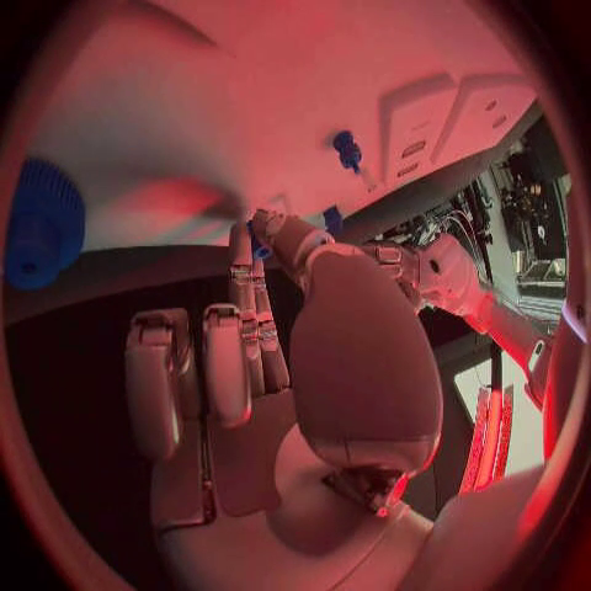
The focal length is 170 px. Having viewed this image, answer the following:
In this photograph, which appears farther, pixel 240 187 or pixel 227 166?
pixel 240 187

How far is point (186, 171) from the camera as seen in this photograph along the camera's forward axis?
0.211 ft

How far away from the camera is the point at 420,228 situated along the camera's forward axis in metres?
1.115

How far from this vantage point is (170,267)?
0.155 metres

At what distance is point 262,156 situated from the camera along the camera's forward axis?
8.1 cm

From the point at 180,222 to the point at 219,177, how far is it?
0.041m

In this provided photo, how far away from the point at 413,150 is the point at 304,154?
0.328 ft

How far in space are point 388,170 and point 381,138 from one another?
0.043m

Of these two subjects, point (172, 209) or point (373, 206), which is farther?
point (373, 206)

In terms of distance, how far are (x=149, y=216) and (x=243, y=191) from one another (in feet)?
0.202

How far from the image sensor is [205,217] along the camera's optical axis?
106 millimetres

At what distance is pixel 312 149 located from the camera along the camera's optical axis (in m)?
0.088

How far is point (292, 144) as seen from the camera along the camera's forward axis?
0.261 feet

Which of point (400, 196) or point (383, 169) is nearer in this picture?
point (383, 169)

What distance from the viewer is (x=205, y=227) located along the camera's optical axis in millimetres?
116

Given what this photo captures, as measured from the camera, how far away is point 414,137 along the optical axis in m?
0.082

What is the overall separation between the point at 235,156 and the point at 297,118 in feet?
0.115

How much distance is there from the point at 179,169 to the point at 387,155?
0.145 metres

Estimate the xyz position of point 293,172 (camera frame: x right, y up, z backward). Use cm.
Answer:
(0.2, 6.9, -10.4)

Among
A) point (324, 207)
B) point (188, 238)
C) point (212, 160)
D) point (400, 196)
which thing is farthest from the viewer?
point (400, 196)

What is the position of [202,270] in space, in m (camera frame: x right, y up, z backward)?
(-0.121, 0.028, -0.208)

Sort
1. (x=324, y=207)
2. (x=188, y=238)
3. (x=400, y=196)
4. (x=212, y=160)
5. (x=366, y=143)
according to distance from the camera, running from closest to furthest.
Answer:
(x=212, y=160) → (x=366, y=143) → (x=188, y=238) → (x=324, y=207) → (x=400, y=196)

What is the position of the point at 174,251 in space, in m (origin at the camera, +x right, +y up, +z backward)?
(-0.109, 0.033, -0.131)
